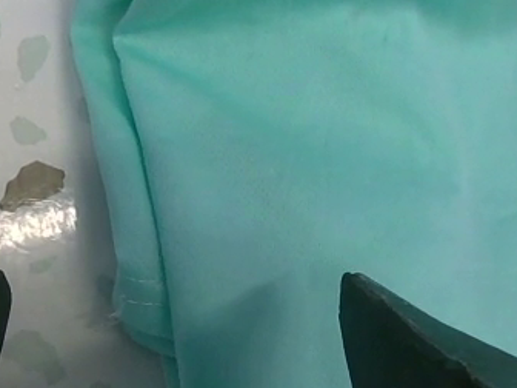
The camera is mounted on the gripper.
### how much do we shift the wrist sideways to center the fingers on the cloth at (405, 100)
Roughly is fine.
Estimate: 8 centimetres to the right.

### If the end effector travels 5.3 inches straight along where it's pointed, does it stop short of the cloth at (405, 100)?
no

